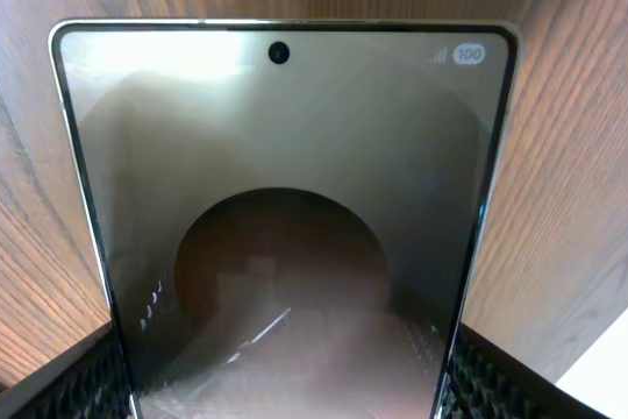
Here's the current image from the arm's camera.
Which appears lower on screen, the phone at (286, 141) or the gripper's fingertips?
the gripper's fingertips
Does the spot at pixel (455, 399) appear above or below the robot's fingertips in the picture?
below
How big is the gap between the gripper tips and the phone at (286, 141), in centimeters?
5.2
